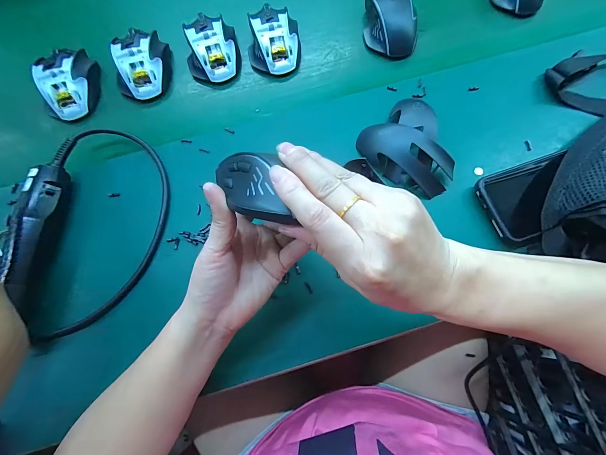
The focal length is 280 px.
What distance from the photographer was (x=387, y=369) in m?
0.452

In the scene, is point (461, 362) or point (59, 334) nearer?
point (59, 334)

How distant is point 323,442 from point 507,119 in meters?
0.452

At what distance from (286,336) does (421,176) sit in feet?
0.762

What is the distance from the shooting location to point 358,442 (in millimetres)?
291

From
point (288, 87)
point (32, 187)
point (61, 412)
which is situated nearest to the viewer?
point (61, 412)

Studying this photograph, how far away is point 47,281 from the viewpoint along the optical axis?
1.003 feet

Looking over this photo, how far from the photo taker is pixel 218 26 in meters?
0.393

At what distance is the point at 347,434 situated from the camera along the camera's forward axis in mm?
308

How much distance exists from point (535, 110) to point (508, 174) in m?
0.116

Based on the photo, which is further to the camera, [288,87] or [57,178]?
[288,87]

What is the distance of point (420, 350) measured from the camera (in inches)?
17.62

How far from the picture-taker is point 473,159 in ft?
1.152

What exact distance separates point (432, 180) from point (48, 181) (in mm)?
435

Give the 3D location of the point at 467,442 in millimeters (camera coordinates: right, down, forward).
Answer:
(196, 255, 336)

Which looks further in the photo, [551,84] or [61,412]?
[551,84]

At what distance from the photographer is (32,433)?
255 millimetres

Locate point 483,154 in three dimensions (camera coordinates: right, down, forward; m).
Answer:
(0.226, -0.091, 0.354)

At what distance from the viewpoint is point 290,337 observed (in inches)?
11.71

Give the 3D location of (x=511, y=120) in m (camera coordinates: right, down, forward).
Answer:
(0.272, -0.139, 0.370)

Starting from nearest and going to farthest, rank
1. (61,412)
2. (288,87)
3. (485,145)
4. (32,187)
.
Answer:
1. (61,412)
2. (32,187)
3. (485,145)
4. (288,87)

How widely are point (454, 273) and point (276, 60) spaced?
36.4cm

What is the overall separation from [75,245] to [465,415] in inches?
21.32
